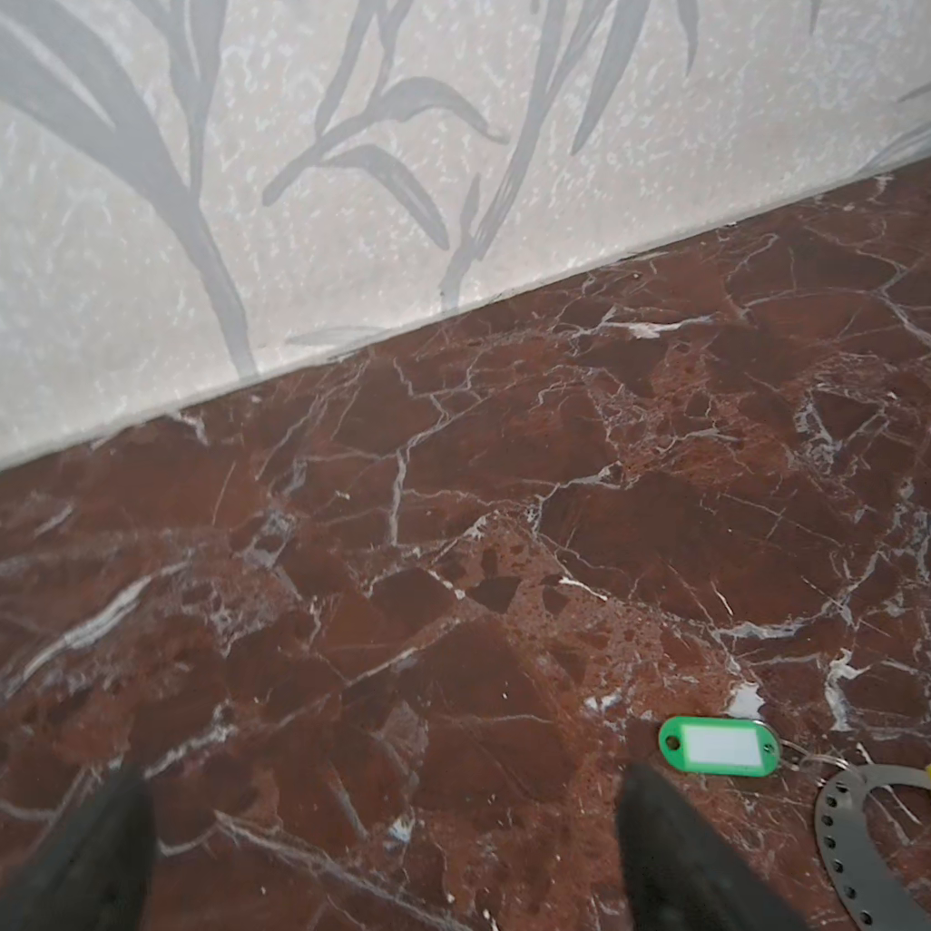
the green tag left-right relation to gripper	Right
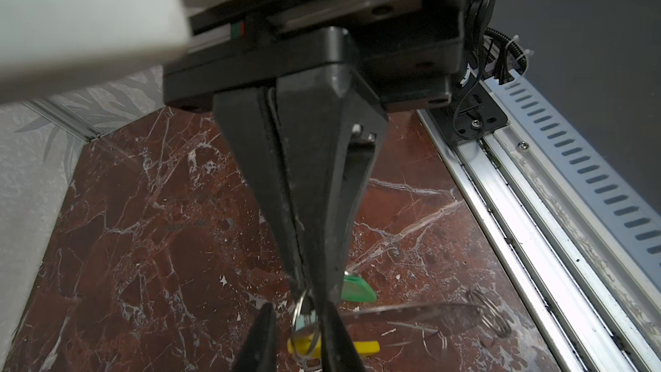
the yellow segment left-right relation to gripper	Right
